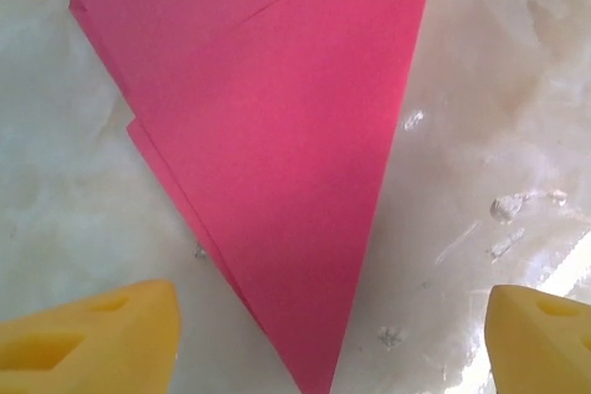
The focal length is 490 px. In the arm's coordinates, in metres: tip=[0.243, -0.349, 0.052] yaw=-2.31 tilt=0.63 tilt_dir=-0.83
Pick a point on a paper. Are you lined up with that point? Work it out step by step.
Paper: at (253, 19)
Spot straight below the gripper: (325, 283)
Gap right in the image ≈ -0.020 m
Gap up in the image ≈ 0.068 m
Image right, in the arm's axes = (cos(yaw), sin(yaw)) = (cos(-2.31), sin(-2.31)) = (-0.674, -0.739)
Image up, in the arm's axes = (-sin(yaw), cos(yaw)) = (0.739, -0.674)
Move = gap right * image right + gap up * image up = -0.020 * (-0.674, -0.739) + 0.068 * (0.739, -0.674) = (0.064, -0.031) m
Target = tip + move = (0.243, -0.349) + (0.064, -0.031) = (0.307, -0.380) m
Distance to move = sqrt(0.064^2 + (-0.031)^2) = 0.071 m
Lined up (within 0.02 m)? 0.071 >= 0.02, so no
